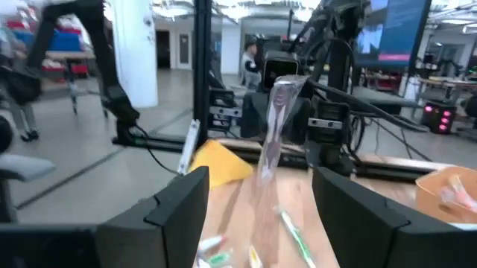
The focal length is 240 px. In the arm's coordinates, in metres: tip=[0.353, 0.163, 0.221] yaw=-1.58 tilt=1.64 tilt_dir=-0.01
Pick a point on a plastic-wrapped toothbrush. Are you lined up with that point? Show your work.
Plastic-wrapped toothbrush: at (292, 229)
Spot straight below the gripper: below the picture
Gap right in the picture ≈ 0.091 m
Gap up in the picture ≈ 0.253 m
Picture right, in the arm's axes = (cos(yaw), sin(yaw)) = (cos(-1.58), sin(-1.58)) = (-0.009, -1.000)
Picture up, in the arm's axes = (-sin(yaw), cos(yaw)) = (1.000, -0.009)
Move = gap right * picture right + gap up * picture up = 0.091 * (-0.009, -1.000) + 0.253 * (1.000, -0.009) = (0.252, -0.093) m
New position = tip + move = (0.353, 0.163) + (0.252, -0.093) = (0.605, 0.070) m
Distance to move = sqrt(0.252^2 + (-0.093)^2) = 0.269 m
Lined up (within 0.02 m)? 0.269 >= 0.02, so no
